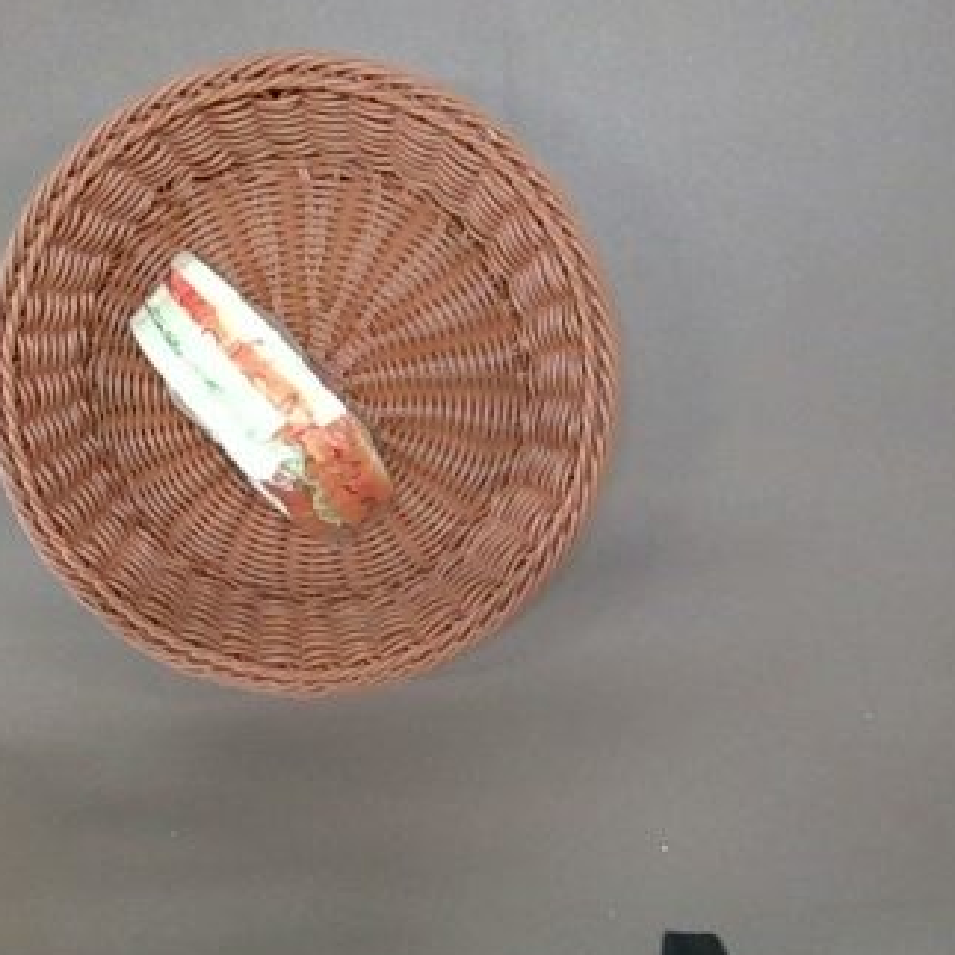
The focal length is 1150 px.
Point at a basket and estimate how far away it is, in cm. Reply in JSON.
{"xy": [403, 240], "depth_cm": 56.3}
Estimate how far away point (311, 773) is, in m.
0.64
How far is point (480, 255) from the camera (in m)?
0.56
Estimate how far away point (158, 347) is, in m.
0.53
